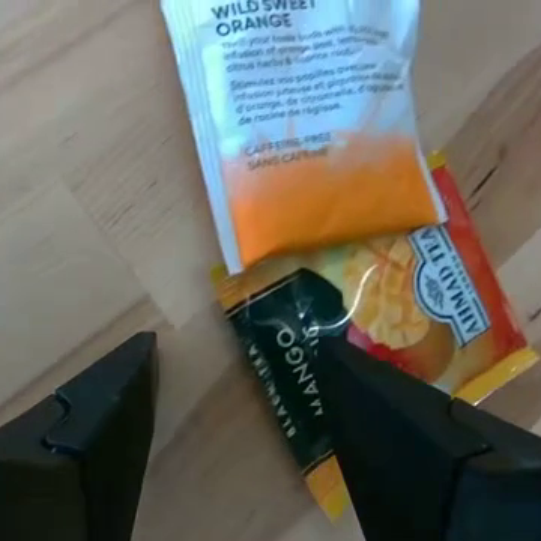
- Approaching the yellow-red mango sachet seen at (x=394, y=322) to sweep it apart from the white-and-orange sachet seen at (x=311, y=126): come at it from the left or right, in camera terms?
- left
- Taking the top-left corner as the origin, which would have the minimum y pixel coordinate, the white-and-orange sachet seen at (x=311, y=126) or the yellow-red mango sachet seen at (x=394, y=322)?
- the white-and-orange sachet
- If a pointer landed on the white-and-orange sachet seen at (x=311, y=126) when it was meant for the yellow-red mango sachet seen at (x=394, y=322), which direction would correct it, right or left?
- right
